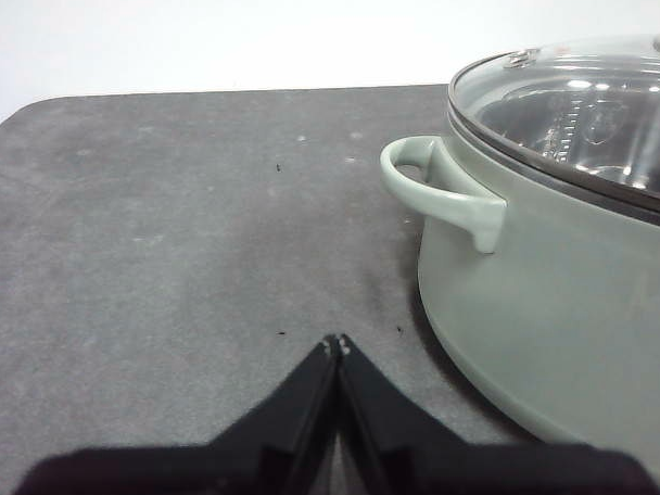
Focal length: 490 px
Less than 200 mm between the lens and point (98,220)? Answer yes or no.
no
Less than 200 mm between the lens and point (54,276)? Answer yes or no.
no
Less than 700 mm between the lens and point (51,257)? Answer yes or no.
yes
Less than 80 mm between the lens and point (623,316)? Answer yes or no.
no
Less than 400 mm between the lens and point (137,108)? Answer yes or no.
no
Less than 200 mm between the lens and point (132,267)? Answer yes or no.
no
